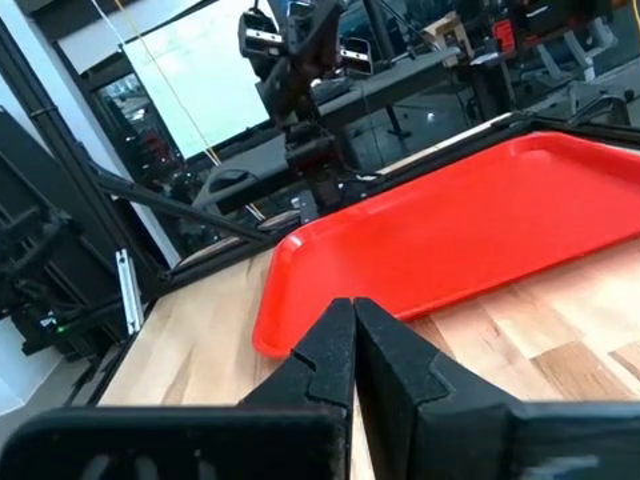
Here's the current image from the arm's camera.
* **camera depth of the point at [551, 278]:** 0.39 metres
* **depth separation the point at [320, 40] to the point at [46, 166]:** 2.44 metres
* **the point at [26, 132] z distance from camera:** 2.99 metres
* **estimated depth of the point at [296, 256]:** 0.67 metres
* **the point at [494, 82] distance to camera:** 2.59 metres
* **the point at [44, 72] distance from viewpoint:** 3.19 metres
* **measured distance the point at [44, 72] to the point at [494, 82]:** 3.18 metres
